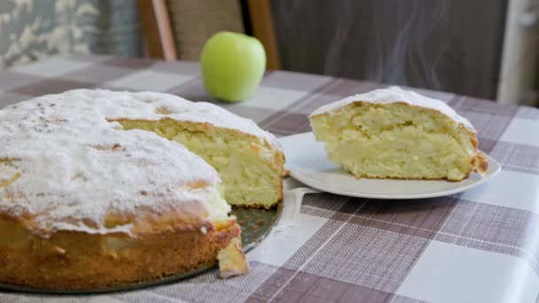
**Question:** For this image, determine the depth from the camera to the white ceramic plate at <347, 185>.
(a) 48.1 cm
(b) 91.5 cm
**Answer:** b

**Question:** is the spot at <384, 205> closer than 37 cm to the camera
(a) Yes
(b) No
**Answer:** b

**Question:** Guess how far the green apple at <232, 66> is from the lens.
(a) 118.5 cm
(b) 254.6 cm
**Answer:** a

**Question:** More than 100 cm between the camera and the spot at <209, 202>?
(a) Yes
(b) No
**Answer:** b

